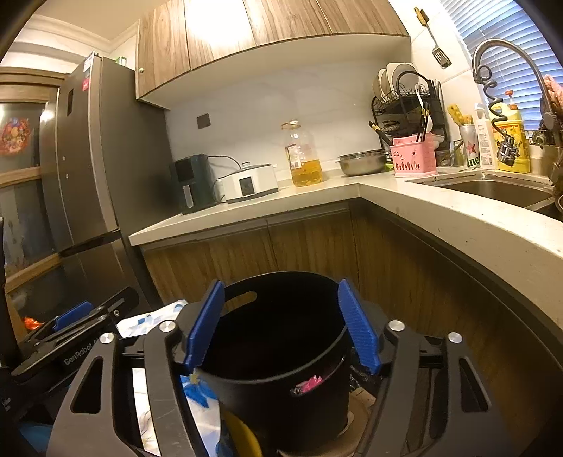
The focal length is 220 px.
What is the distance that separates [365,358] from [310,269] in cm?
73.3

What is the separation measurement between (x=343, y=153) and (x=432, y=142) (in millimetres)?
699

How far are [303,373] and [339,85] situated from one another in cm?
140.9

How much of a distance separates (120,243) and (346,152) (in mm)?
1280

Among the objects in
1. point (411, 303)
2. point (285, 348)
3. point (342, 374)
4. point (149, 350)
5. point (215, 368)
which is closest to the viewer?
point (149, 350)

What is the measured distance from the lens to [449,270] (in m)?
0.256

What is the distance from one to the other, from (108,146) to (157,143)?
1.419 ft

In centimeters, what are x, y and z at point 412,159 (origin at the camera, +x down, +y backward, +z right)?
(-22.3, -56.7, 41.5)

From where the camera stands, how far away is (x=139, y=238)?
2.675 feet

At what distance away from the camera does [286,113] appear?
45.79 inches

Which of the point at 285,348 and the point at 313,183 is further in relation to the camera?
the point at 313,183

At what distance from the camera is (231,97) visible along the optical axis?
3.805ft

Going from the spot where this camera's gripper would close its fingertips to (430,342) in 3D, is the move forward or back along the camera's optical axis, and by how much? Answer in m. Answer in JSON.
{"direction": "back", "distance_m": 0.063}

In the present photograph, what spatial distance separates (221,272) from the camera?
2.727ft

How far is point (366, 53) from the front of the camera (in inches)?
35.71

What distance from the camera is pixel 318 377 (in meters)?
0.176

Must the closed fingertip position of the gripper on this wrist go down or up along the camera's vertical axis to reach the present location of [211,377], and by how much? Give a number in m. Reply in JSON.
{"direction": "down", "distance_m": 0.101}

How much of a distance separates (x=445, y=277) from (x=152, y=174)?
1.319m

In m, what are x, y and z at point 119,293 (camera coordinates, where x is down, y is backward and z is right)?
(0.048, -0.125, -0.120)

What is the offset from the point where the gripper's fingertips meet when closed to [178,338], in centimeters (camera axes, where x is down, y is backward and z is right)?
(0.7, 5.7, -4.2)

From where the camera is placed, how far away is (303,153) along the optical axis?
1.008 m

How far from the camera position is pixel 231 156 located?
4.094 feet

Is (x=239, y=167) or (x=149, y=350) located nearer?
(x=149, y=350)

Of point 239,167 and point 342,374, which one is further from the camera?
point 239,167

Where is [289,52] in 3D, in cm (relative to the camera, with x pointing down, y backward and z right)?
(-93.0, -85.3, 4.9)

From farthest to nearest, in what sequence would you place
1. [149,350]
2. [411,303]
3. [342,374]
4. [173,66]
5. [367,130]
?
[367,130]
[173,66]
[411,303]
[342,374]
[149,350]

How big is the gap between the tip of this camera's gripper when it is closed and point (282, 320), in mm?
271
